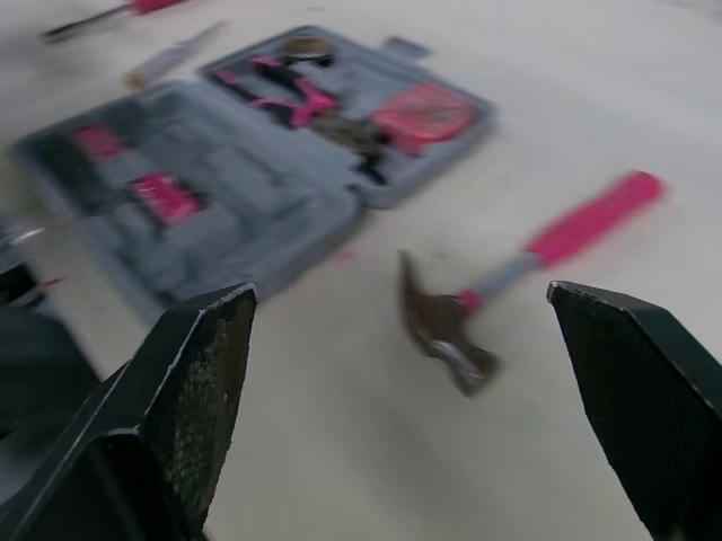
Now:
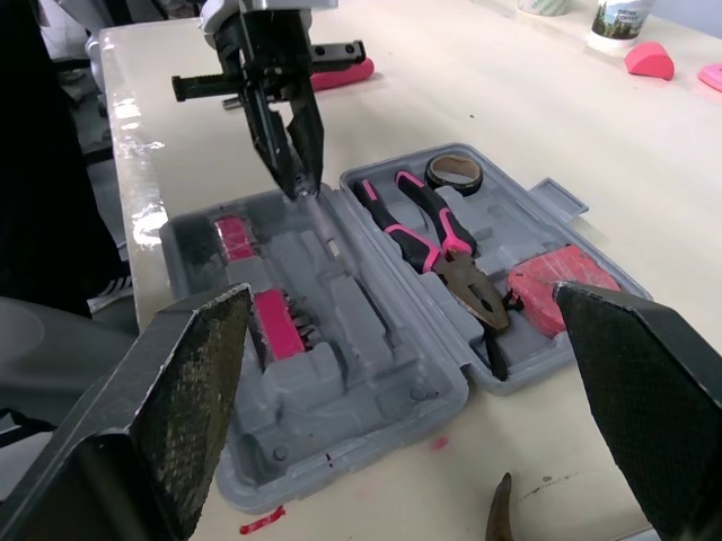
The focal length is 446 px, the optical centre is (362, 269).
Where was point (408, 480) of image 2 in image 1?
[324, 287]
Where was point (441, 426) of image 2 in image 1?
[342, 242]
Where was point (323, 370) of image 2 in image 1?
[220, 221]
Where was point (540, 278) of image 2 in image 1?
[402, 110]
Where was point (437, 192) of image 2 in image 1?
[293, 68]
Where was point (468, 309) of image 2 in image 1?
[342, 147]
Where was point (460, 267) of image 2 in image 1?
[328, 119]
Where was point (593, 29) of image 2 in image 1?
out of view
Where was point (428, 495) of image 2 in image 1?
[343, 291]
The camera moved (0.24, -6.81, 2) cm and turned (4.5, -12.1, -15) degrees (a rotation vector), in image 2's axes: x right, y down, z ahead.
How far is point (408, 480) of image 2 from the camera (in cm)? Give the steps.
In image 1: (324, 287)
Lens distortion: small
Without the rotation = (324, 287) rotated by (-4.5, 12.1, 15) degrees = (410, 324)
Parallax in y = 324 - 480 = -156 px
Pixels from centre = 324 - 269 = 55 px
Depth = (focal length · move down - pixels from centre · move ahead) / parallax = (446 · (-6.81) - 55 · 2) / (-156) = (-3037.26 - 110) / (-156) = -3147.26 / (-156) = 20.2 cm
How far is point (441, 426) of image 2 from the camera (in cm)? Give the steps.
In image 1: (342, 242)
Lens distortion: small
Without the rotation = (342, 242) rotated by (-4.5, 12.1, 15) degrees = (439, 285)
Parallax in y = 285 - 426 = -141 px
Pixels from centre = 285 - 269 = 16 px
Depth = (focal length · move down - pixels from centre · move ahead) / parallax = (446 · (-6.81) - 16 · 2) / (-141) = (-3037.26 - 32) / (-141) = -3069.26 / (-141) = 21.8 cm
